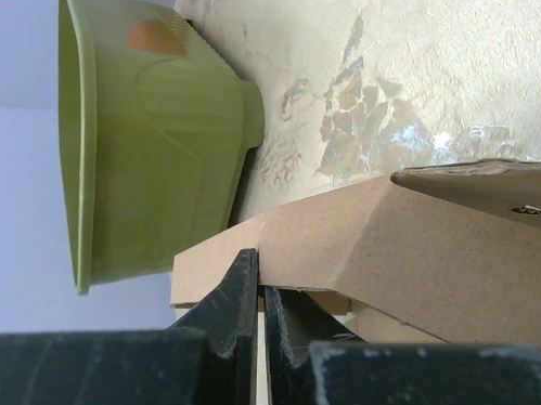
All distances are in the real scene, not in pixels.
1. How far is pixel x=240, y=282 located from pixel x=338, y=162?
22.4 centimeters
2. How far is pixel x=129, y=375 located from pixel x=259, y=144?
40.1 centimeters
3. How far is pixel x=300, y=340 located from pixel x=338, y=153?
25.7 centimeters
